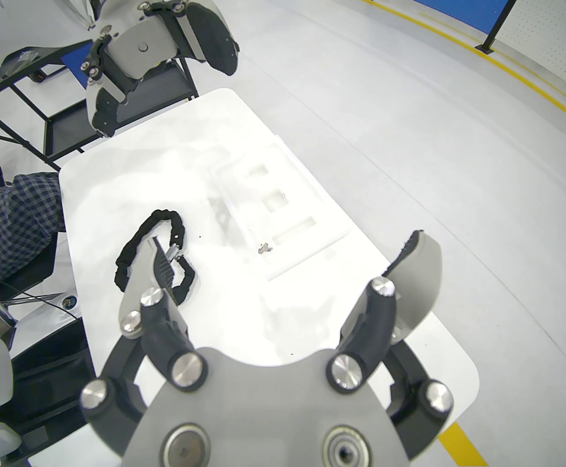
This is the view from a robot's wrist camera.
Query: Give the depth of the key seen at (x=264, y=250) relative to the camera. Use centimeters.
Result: 42.1 cm from the camera.
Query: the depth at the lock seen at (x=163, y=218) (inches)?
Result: 19.0 in, roughly.
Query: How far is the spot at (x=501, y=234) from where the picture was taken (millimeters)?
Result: Around 1022 mm.
